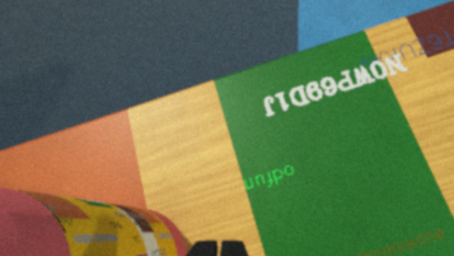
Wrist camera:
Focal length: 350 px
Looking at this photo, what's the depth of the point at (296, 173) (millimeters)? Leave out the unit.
177
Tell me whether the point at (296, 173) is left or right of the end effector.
right
